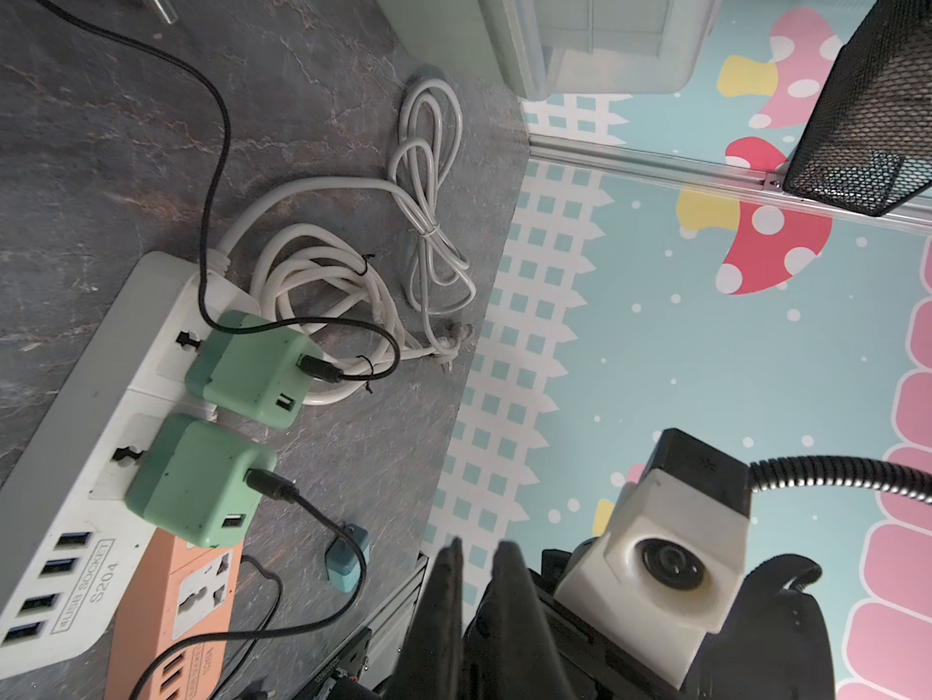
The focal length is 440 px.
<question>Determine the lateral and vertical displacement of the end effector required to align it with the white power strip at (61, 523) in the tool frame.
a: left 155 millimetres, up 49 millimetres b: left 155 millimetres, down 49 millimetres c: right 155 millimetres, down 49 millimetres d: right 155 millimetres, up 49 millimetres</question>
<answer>b</answer>
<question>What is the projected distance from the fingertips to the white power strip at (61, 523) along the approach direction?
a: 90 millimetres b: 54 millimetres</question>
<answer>b</answer>
